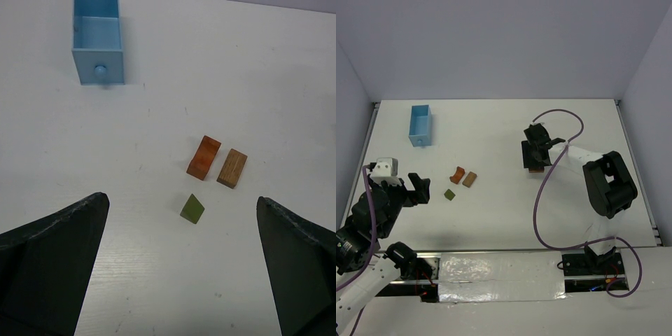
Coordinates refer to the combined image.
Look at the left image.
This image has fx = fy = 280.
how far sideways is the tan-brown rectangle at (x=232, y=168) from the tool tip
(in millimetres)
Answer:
69 millimetres right, approximately.
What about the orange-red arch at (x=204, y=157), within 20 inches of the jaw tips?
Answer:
yes
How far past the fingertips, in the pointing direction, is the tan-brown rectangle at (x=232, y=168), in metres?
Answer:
About 0.196 metres along the axis.
